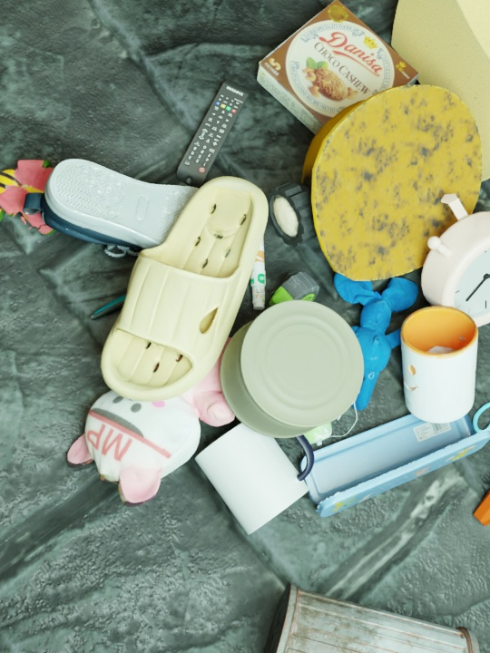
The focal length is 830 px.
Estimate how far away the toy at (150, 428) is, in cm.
86.7
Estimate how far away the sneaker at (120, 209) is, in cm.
91.6
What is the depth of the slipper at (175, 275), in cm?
83.0
